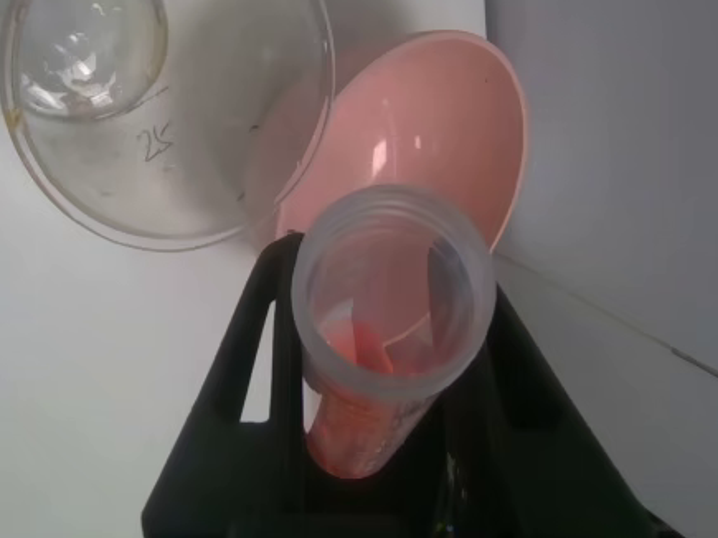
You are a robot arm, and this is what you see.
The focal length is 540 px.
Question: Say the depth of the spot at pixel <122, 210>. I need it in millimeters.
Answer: 230mm.

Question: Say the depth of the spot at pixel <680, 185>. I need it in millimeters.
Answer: 298mm.

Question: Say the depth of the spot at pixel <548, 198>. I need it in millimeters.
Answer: 382mm.

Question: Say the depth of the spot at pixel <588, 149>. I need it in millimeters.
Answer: 329mm.

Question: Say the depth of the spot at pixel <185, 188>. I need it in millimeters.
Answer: 245mm.

